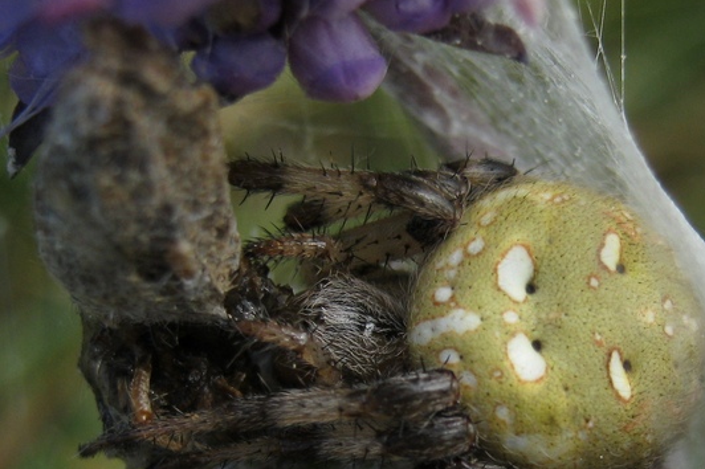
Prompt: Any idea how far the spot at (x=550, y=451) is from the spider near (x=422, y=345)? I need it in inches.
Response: Around 0.2 inches

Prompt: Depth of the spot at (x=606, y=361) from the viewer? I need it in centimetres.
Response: Around 4.7 centimetres

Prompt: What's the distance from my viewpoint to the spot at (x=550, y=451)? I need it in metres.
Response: Around 0.048 metres

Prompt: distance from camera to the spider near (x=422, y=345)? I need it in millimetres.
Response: Around 49 millimetres

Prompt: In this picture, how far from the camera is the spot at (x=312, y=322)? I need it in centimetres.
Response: Around 5.0 centimetres

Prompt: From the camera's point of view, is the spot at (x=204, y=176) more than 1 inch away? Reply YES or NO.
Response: YES

